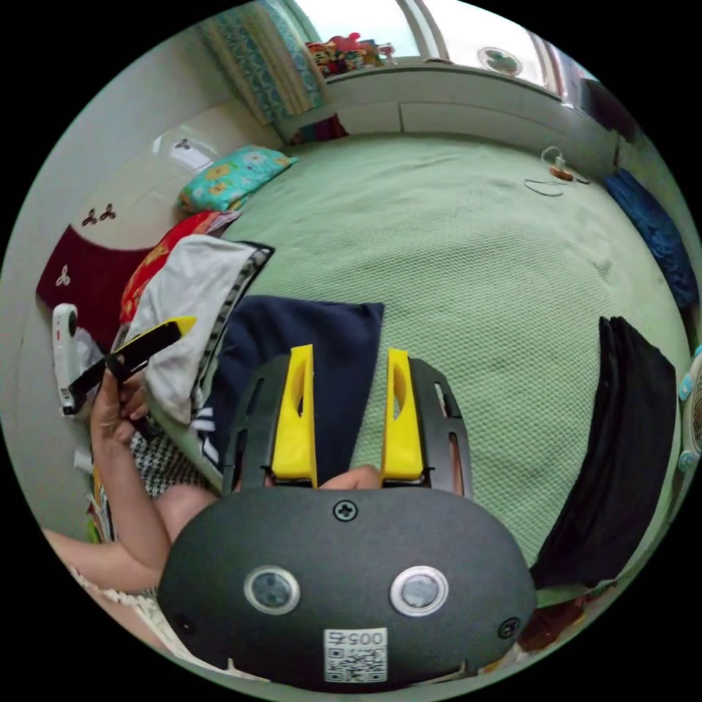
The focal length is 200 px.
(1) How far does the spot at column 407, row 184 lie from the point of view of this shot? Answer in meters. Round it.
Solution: 0.41
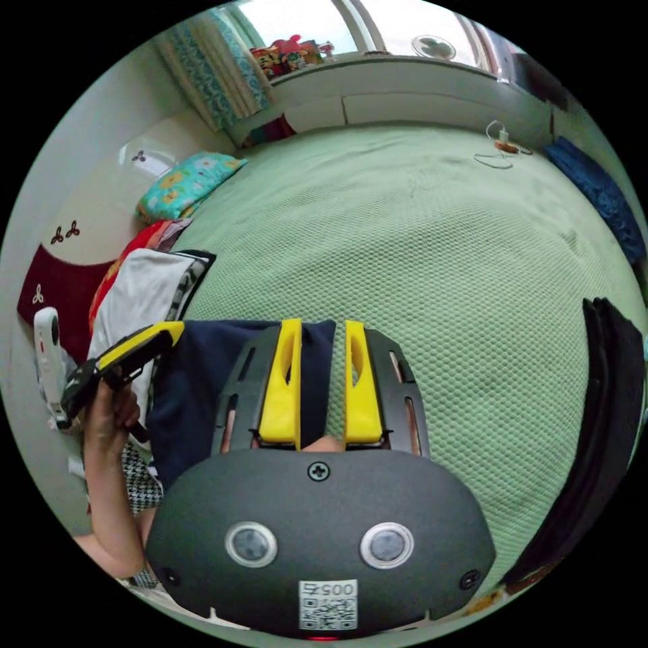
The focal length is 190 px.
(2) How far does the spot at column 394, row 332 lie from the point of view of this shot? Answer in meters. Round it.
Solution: 0.18
